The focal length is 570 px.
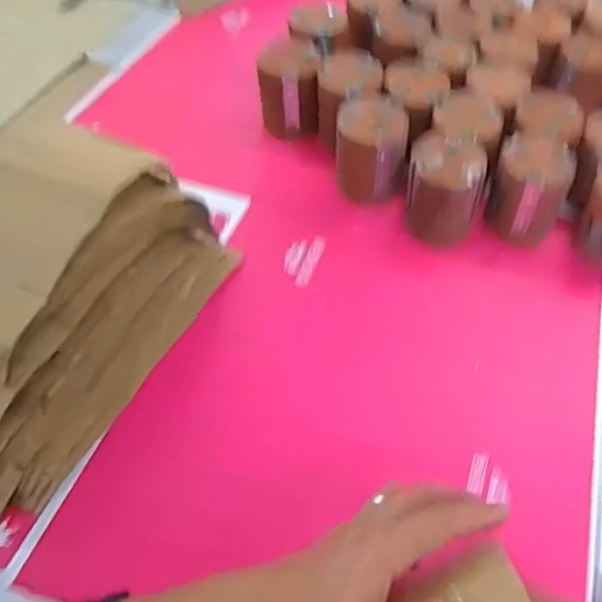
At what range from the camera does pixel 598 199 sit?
0.54 meters

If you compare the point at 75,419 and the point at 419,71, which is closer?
the point at 75,419

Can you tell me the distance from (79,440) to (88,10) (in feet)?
2.31

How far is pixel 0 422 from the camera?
49.2 cm

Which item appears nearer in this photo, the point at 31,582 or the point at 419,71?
the point at 31,582

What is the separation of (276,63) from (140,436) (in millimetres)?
428

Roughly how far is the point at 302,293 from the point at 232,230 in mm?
106

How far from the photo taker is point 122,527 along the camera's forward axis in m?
0.63

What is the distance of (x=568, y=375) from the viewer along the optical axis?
0.64m

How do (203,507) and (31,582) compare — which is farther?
(203,507)

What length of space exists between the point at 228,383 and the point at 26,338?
234 mm

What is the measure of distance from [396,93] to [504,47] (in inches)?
6.95

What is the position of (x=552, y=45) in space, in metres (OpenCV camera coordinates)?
(0.331, -0.337, 0.672)

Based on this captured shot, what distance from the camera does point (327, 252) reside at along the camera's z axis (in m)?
0.66

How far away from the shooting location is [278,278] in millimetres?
661

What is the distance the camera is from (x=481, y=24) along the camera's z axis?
0.70 metres

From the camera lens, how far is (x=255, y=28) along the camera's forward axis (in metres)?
0.87

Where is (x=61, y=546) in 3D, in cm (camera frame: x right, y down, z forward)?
(-20.4, 21.2, 59.6)

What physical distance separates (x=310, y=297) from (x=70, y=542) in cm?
31.4

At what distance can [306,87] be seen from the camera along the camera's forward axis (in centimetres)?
66.2

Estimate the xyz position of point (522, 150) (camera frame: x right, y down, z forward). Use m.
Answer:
(0.239, -0.162, 0.569)
